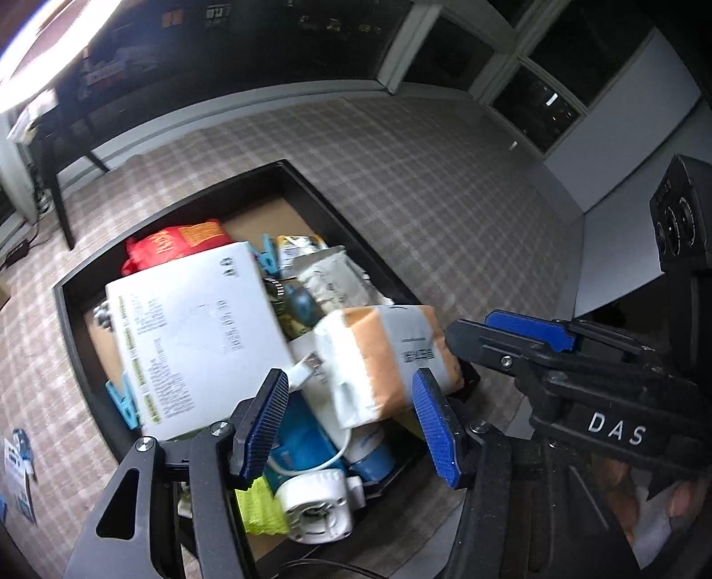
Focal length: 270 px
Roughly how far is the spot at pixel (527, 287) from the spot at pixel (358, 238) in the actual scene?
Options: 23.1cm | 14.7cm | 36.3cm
36.3cm
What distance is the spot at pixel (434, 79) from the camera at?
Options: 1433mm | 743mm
743mm
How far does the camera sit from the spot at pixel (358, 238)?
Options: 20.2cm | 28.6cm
28.6cm
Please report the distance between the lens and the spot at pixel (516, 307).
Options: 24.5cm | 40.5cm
40.5cm
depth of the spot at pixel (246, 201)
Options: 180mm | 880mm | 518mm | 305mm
305mm
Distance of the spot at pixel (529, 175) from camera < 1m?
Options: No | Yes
Yes
